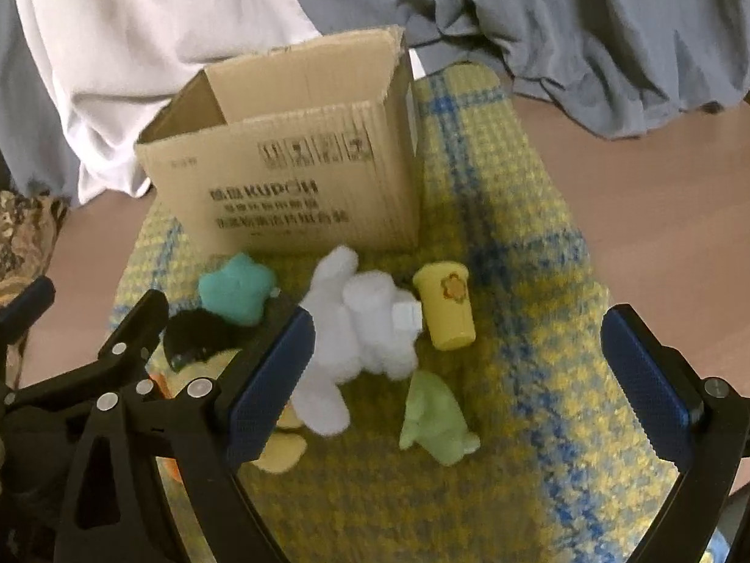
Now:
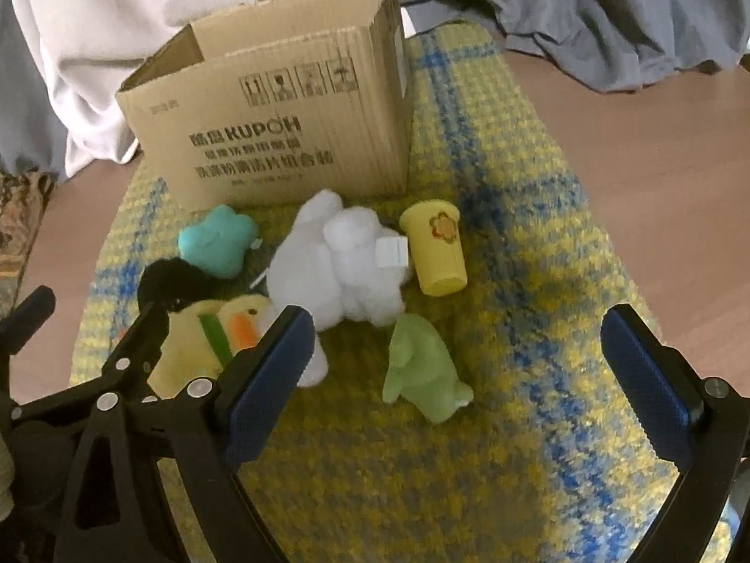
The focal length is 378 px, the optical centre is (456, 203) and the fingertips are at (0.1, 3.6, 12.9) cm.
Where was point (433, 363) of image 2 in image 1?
[445, 416]
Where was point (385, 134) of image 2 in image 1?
[398, 198]
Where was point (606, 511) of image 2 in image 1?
[597, 542]
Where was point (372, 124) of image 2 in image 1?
[386, 189]
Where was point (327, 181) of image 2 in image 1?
[342, 237]
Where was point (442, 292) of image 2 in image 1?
[452, 347]
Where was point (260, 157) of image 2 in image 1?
[278, 214]
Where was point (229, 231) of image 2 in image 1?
[249, 281]
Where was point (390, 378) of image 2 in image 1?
[406, 429]
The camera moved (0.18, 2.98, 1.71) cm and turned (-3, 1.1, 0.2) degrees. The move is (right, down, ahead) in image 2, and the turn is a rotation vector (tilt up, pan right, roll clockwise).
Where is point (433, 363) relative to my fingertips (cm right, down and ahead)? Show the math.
In image 1: (445, 416)
Lens distortion: too large to triangulate
Depth ~ 17.9 cm
Right of the camera ~ -1.1 cm
Down from the camera ~ 8.1 cm
From the fingertips = (right, down, depth) - fingertips = (-1.1, 8.1, 17.9) - (0.1, 3.6, 12.9) = (-1.2, 4.5, 5.0) cm
Between the fingers? no
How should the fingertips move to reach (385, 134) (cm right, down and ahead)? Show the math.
In image 1: (398, 198)
Lens distortion: small
Without the rotation = (398, 198) rotated by (3, -1.1, -0.2) degrees = (390, 178)
Disparity in y = 178 - 134 = 44 px
Pixels from centre = 178 - 203 = -25 px
Depth = (focal length * move down - pixels from centre * move ahead) / disparity = (378 * 2.98 - (-25) * 1.71) / 44 = (1126.44 - (-42.75)) / 44 = 1169.19 / 44 = 26.6 cm
Right of the camera ~ -5.1 cm
Down from the camera ~ -5.0 cm
From the fingertips = (right, down, depth) - fingertips = (-5.1, -5.0, 26.6) - (0.1, 3.6, 12.9) = (-5.2, -8.6, 13.7) cm
Between the fingers? no
